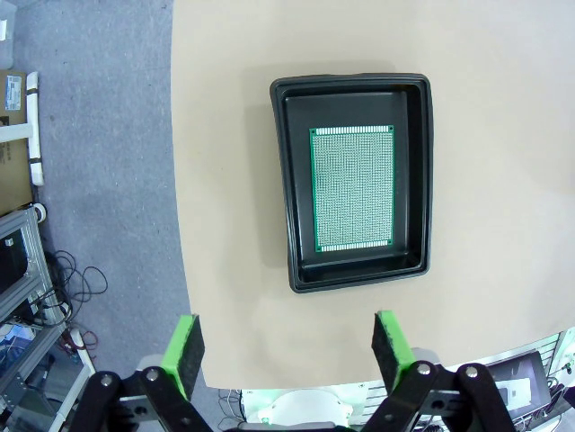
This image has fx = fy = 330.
Point (336, 224) has a depth from the camera of 0.310 meters.
The distance between the lens and point (305, 273) is 0.311 meters.
Depth comparison of point (95, 135) and point (153, 329): the farther is point (153, 329).
The vector from point (35, 242) to point (88, 235) has a length of 0.250 meters.
Taking depth into account, point (68, 21) and point (95, 135) are 0.529 meters apart.
Measured from the camera, point (35, 242) is 1.058 meters away.
Straight-line distance, point (153, 329) to point (305, 273): 1.325 meters.
